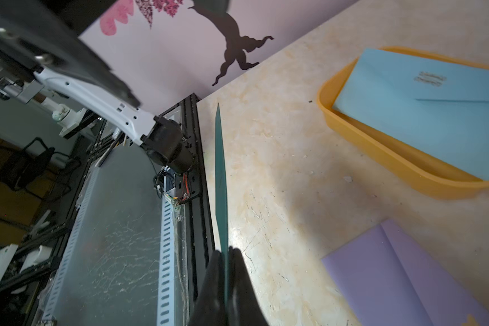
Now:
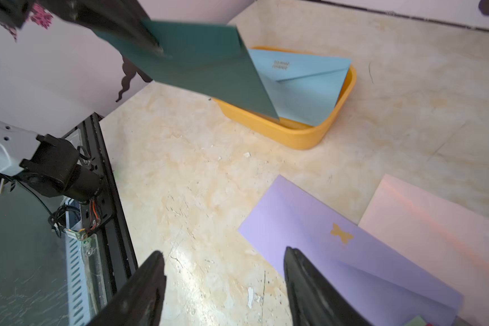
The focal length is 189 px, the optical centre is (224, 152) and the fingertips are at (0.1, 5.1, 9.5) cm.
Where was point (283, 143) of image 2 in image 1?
[405, 180]
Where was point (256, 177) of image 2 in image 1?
[356, 209]
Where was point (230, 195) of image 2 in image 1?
[318, 218]
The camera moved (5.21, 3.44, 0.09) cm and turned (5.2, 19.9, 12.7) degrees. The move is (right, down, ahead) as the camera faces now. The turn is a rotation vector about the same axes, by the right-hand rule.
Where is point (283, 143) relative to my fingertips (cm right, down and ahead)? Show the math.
In image 1: (405, 180)
Lens distortion: small
With the camera's turn undone = (405, 180) rotated by (-5.2, -19.9, -12.7) degrees = (312, 164)
Parallax in x = 312 - 283 = 29 px
Pixels from centre = 312 - 224 = 88 px
Depth = (focal length · move right - pixels from centre · move ahead) / parallax = (189 · 5.21 - 88 · 0.09) / 29 = (984.69 - 7.92) / 29 = 976.77 / 29 = 33.7 cm
Right of the camera = (x - centre x) · depth / focal length = (283 - 224) · 33.7 / 189 = 10.5 cm
Down from the camera = (y - centre y) · depth / focal length = (143 - 152) · 33.7 / 189 = -1.6 cm
Offset = (right, down, depth) - fingertips = (10.5, -1.6, 33.7) - (0.1, 5.1, 9.5) = (10.4, -6.7, 24.2) cm
Is that point where the fingertips would close? no
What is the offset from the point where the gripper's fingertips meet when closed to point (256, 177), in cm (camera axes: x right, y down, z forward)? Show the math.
In image 1: (356, 209)
Lens distortion: small
With the camera's turn undone = (356, 209) rotated by (-5.2, -19.9, -12.7) degrees = (286, 197)
Parallax in x = 286 - 256 = 30 px
Pixels from centre = 286 - 224 = 62 px
Depth = (focal length · move right - pixels from centre · move ahead) / parallax = (189 · 5.21 - 62 · 0.09) / 30 = (984.69 - 5.58) / 30 = 979.11 / 30 = 32.6 cm
Right of the camera ≈ 5.5 cm
Down from the camera ≈ 4.0 cm
Offset = (right, down, depth) - fingertips = (5.5, 4.0, 32.6) - (0.1, 5.1, 9.5) = (5.4, -1.1, 23.1) cm
Is that point where the fingertips would close? no
